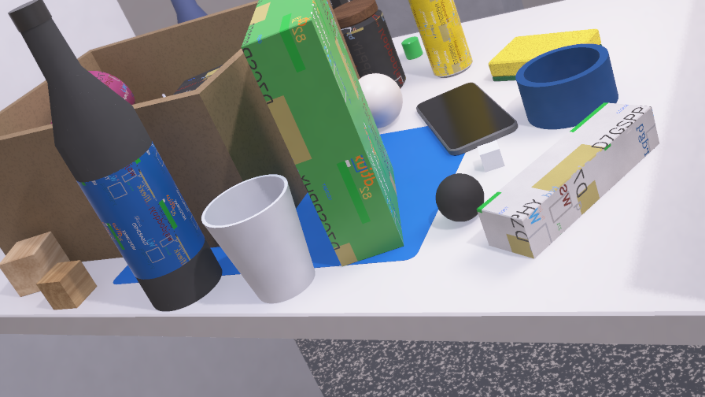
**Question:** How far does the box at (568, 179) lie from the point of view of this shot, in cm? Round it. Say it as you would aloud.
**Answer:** Sixty-two centimetres.

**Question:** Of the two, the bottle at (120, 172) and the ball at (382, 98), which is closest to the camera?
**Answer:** The bottle.

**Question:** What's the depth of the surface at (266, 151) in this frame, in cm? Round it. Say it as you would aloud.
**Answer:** Eighty-one centimetres.

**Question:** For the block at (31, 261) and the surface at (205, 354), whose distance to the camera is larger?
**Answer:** The surface at (205, 354).

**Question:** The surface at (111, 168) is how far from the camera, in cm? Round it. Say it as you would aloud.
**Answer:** Sixty-eight centimetres.

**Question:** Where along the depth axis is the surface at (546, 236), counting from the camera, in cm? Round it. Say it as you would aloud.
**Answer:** Sixty-one centimetres.

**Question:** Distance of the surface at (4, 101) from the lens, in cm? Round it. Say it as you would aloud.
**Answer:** One hundred twenty-three centimetres.

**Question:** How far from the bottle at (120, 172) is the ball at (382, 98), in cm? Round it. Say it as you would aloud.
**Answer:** Thirty-three centimetres.

